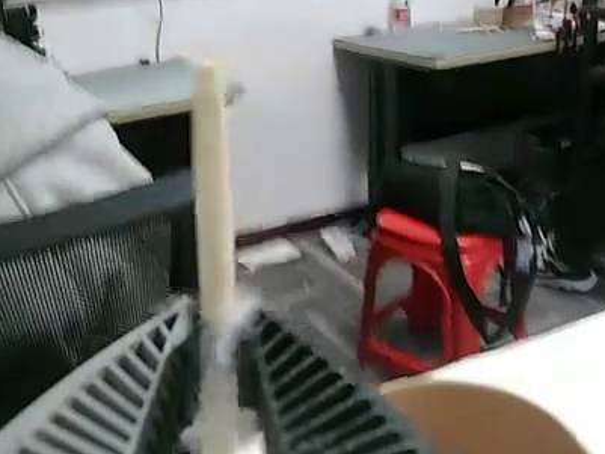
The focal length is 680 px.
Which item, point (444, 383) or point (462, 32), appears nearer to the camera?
point (444, 383)

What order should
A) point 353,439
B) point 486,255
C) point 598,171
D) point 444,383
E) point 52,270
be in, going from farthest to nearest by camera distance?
point 598,171, point 486,255, point 52,270, point 444,383, point 353,439

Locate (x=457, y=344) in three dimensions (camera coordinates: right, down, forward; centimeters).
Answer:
(32.7, 24.8, 150.3)

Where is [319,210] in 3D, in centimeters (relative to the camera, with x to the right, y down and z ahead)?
(5.9, -6.0, 244.7)

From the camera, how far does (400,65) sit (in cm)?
219.9

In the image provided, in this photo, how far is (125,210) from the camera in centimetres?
45.3

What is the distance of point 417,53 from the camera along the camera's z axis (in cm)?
206.3

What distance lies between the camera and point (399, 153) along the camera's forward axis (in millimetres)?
2275

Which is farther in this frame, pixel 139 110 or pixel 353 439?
pixel 139 110

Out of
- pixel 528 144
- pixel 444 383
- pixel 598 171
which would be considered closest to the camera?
pixel 444 383

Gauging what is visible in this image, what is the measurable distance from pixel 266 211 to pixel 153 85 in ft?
2.36

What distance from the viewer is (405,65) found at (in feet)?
6.85

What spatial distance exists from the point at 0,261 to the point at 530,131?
7.070 feet

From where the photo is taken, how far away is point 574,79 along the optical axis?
2.10 meters

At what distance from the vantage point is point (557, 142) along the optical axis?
2.24 m

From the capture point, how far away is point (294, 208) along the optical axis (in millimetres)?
2411

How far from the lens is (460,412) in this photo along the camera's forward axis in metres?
0.23

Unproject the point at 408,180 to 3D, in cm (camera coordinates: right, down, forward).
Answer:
(22.8, -10.2, 150.1)

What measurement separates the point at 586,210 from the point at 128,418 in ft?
6.69

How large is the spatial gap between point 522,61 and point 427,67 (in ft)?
1.90

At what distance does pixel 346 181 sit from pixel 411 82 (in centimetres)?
42.6

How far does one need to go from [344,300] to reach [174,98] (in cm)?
73.2
